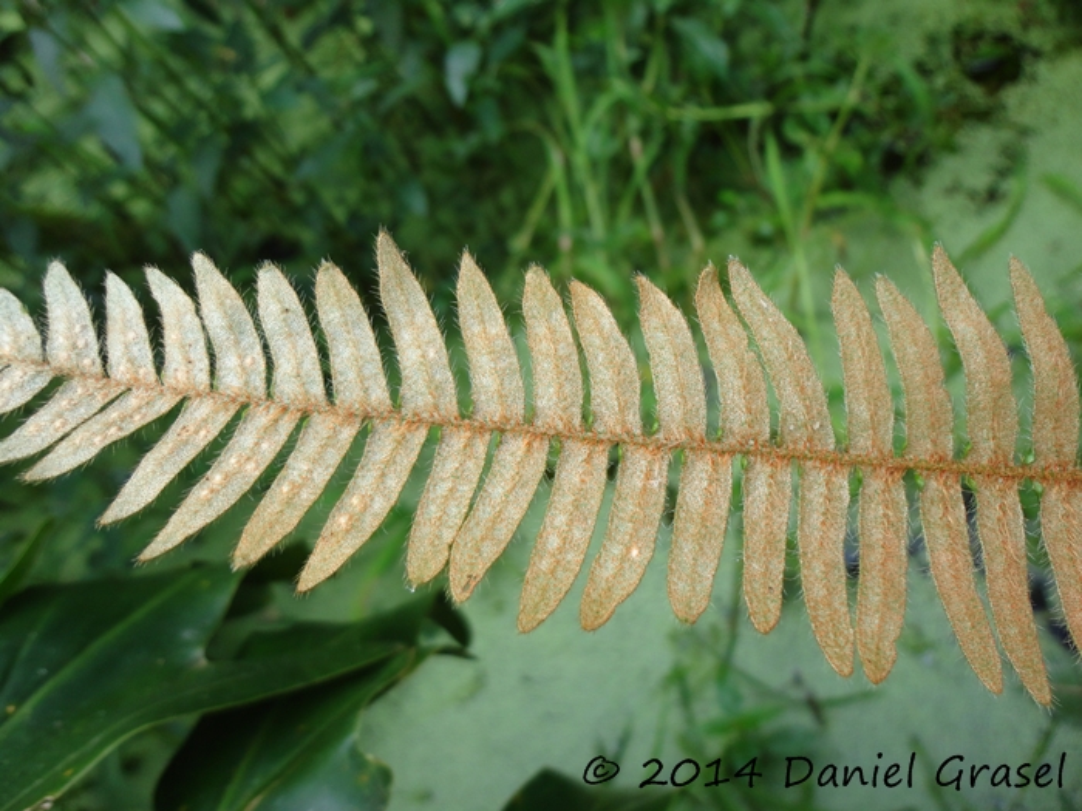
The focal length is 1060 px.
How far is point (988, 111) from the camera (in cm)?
69.4
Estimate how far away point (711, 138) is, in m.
0.768
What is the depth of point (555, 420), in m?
0.374
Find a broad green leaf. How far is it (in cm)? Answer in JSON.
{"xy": [461, 68], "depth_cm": 63.8}
